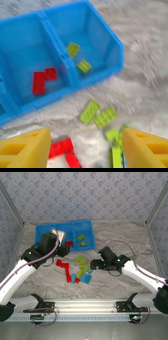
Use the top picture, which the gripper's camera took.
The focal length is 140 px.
the red brick near column 42, row 80 lateral offset from the fingertips (centimeters; count right as positive): -12.3
Image vertical correction to aim the fingers at the tray near column 112, row 38: up
the tray near column 112, row 38 side-to-side offset from the fingertips (centimeters; use signs: + is right): +7.1
